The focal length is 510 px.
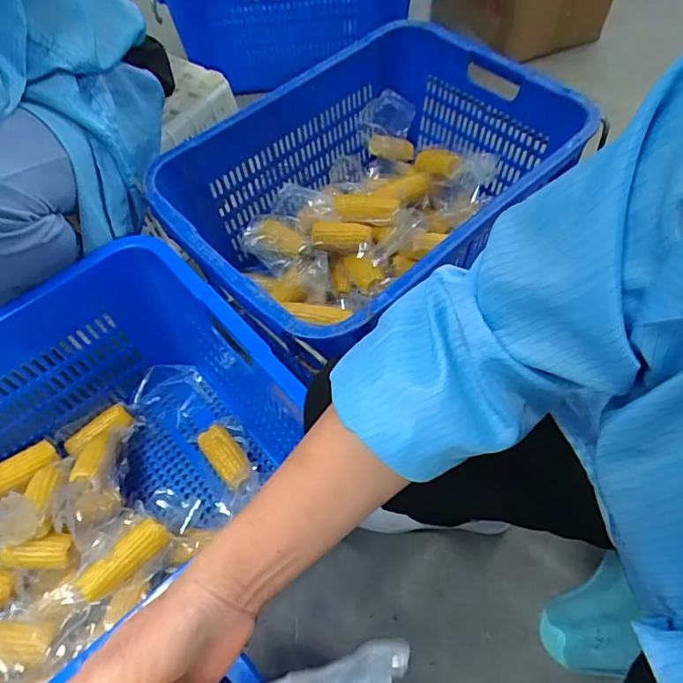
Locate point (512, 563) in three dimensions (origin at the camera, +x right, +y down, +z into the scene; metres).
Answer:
(0.247, 0.320, 0.735)

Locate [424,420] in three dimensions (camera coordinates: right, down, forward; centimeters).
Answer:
(5.1, 4.9, 31.4)

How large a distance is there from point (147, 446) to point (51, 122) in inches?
19.51

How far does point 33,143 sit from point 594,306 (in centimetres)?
64.9

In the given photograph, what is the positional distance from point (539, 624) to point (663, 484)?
0.549 meters

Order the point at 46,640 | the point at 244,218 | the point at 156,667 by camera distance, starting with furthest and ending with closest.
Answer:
the point at 244,218, the point at 46,640, the point at 156,667

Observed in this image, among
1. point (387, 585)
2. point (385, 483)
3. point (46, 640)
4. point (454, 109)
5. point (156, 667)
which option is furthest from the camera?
point (454, 109)

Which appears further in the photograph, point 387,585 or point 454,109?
point 454,109

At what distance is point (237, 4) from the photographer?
110.1cm

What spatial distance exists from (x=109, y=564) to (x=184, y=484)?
7.20 inches

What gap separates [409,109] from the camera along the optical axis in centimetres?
107.6

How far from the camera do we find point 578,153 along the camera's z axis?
29.92 inches

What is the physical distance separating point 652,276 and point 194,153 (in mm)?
705

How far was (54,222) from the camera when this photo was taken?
0.628 meters

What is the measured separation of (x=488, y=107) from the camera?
3.148ft

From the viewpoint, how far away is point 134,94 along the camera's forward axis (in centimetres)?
76.0

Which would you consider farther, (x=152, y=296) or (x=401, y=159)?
(x=401, y=159)

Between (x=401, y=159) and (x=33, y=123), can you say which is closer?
(x=33, y=123)

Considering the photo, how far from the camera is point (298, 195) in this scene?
0.994 m

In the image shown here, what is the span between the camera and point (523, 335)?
0.287 meters

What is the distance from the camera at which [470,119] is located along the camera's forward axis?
3.328 feet

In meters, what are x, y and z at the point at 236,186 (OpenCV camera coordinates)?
(-0.183, -0.271, 0.889)

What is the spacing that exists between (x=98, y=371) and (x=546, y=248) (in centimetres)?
71.9
